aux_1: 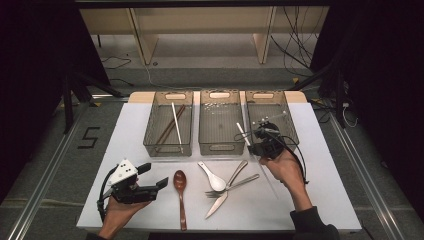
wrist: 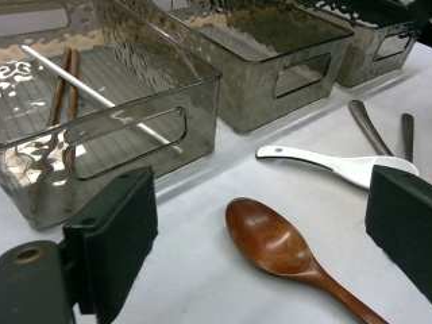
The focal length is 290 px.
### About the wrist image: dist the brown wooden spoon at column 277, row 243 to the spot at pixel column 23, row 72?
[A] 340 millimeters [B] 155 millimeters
A

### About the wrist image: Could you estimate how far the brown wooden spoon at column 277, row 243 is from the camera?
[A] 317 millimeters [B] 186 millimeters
B

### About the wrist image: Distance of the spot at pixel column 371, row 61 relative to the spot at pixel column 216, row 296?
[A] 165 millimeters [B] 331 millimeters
B

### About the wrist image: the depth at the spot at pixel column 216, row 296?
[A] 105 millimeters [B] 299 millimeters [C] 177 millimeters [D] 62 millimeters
C

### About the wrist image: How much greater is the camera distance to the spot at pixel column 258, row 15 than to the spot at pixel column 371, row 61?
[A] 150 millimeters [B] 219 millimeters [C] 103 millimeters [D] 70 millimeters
D

